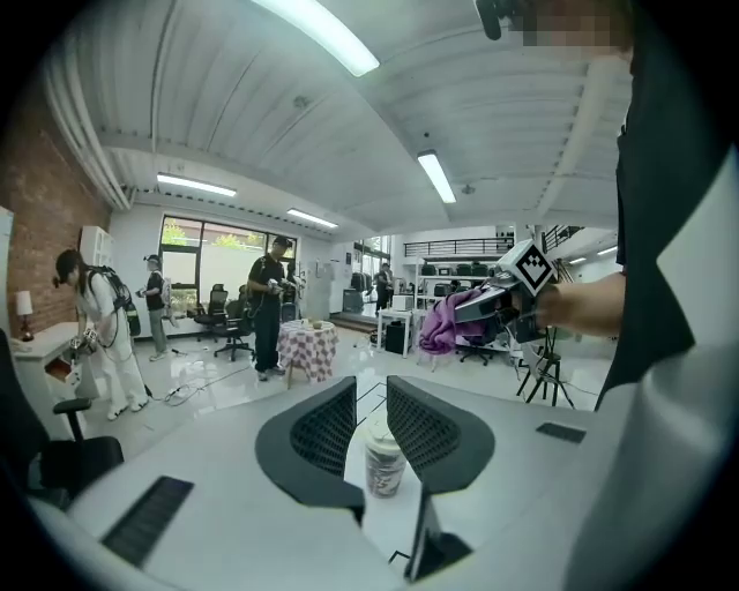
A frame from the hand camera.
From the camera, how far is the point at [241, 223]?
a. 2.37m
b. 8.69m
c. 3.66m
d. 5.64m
c

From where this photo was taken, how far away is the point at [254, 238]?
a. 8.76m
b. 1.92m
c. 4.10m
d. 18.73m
c

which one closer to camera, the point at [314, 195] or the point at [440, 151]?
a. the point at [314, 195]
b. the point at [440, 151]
b

